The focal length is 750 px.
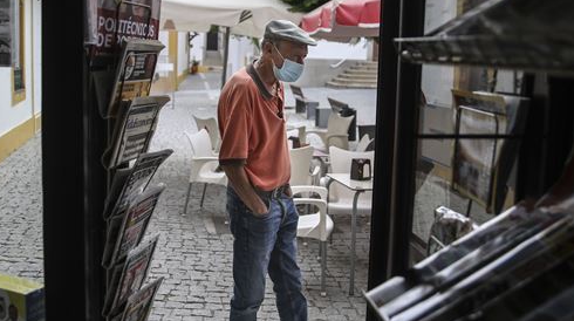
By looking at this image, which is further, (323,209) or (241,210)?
(323,209)

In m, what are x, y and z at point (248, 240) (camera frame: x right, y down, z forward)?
(-0.19, 0.40, 3.71)

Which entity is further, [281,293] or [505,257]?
[281,293]

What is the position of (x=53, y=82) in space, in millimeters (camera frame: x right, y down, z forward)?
(-703, -234, 2223)

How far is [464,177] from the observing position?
1.99 m

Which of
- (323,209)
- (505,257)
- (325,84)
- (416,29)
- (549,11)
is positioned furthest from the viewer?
(325,84)

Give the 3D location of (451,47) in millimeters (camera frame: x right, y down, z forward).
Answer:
(248, -171, 1139)

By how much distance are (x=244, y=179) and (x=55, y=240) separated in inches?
55.0

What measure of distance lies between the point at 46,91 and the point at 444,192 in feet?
3.99

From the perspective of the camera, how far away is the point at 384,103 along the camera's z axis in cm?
210

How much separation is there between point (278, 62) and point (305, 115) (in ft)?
36.9

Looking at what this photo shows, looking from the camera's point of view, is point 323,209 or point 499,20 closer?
point 499,20

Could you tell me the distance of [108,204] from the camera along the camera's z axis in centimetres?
247

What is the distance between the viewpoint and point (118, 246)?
2534 mm

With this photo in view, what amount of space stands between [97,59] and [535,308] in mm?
1628

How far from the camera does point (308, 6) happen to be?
967cm

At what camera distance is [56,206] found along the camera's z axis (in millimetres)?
2315

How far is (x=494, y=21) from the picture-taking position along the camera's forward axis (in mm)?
1043

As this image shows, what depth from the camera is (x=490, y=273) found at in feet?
4.30

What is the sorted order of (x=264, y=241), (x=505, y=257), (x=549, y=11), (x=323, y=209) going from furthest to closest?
(x=323, y=209)
(x=264, y=241)
(x=505, y=257)
(x=549, y=11)

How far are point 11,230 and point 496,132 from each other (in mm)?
1612

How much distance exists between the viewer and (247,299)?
3.79 meters

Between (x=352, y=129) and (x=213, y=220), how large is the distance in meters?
2.89
